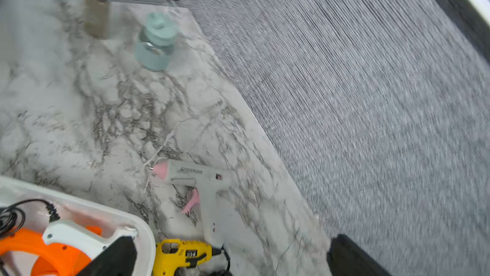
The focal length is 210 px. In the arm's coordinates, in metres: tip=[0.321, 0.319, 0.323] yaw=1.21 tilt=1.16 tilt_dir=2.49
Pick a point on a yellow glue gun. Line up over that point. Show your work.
Yellow glue gun: at (169, 269)
Where the gripper would land: (120, 274)
Error right in the image ≈ 0.067 m
Error up in the image ≈ 0.007 m
Image right, in the arm's axes = (cos(yaw), sin(yaw)) = (cos(1.21), sin(1.21)) = (0.353, 0.936)
Image up, in the arm's axes = (-sin(yaw), cos(yaw)) = (-0.936, 0.353)
Move = error right × image right + error up × image up = 0.067 × (0.353, 0.936) + 0.007 × (-0.936, 0.353) = (0.017, 0.065) m
New position = tip + move = (0.321, 0.319) + (0.017, 0.065) = (0.338, 0.384) m
Length of the move = √(0.017² + 0.065²) = 0.067 m
Lined up before moving (within 0.02 m)? 0.067 ≥ 0.02, so no
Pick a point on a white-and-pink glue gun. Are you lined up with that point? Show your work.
White-and-pink glue gun: at (200, 180)
Where the gripper would land: (120, 274)
Error right in the image ≈ 0.096 m
Error up in the image ≈ 0.146 m
Image right, in the arm's axes = (cos(yaw), sin(yaw)) = (cos(1.21), sin(1.21)) = (0.353, 0.936)
Image up, in the arm's axes = (-sin(yaw), cos(yaw)) = (-0.936, 0.353)
Move = error right × image right + error up × image up = 0.096 × (0.353, 0.936) + 0.146 × (-0.936, 0.353) = (-0.103, 0.141) m
New position = tip + move = (0.321, 0.319) + (-0.103, 0.141) = (0.218, 0.460) m
Length of the move = √((-0.103)² + 0.141²) = 0.175 m
Lined up (within 0.02 m)? 0.175 ≥ 0.02, so no
